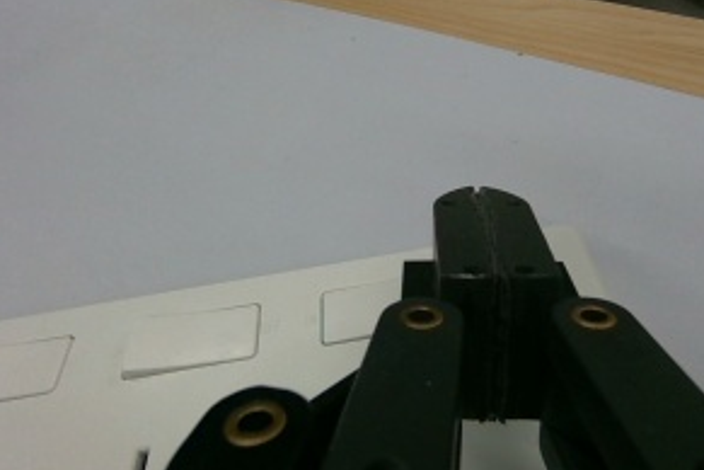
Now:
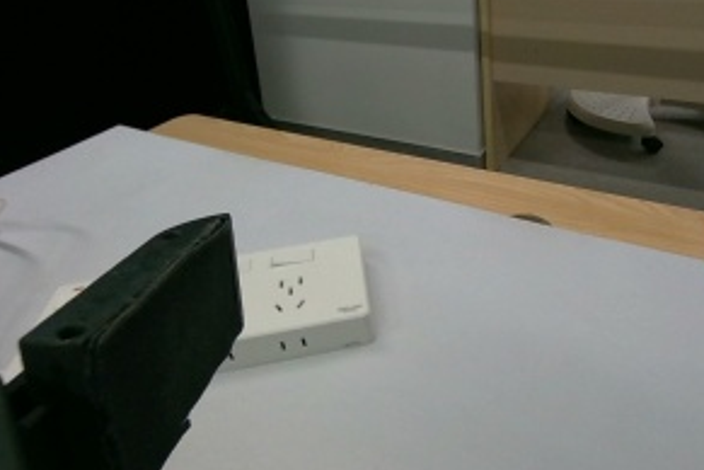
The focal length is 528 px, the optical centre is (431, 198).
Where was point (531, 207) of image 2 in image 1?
out of view
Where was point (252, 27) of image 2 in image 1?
out of view
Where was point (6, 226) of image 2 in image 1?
out of view
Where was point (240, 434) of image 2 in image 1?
out of view
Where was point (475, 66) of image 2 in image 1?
out of view
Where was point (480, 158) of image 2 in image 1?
hidden
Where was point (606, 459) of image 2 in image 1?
out of view
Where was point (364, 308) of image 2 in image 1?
out of view
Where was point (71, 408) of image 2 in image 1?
on the gripper
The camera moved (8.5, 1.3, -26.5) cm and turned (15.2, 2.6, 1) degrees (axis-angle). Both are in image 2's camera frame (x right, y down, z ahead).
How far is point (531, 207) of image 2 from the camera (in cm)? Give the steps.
Same point in image 1: out of view, so can't triangulate
Depth ~ 48.5 cm
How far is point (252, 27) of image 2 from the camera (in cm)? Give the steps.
Same point in image 1: out of view, so can't triangulate
Depth ~ 186.7 cm
